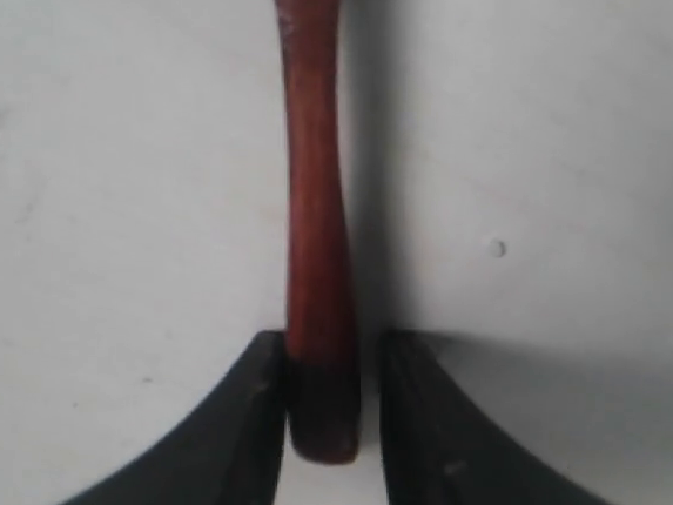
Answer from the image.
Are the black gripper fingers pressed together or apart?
Apart, slightly open

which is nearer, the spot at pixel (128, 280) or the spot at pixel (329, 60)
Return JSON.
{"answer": "spot at pixel (329, 60)"}

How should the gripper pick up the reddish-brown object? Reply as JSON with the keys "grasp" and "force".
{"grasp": "pinch it across its narrow width", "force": "gentle but firm"}

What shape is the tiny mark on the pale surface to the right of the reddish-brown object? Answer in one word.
Round

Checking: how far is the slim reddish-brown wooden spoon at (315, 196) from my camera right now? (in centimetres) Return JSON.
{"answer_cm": 9.5}

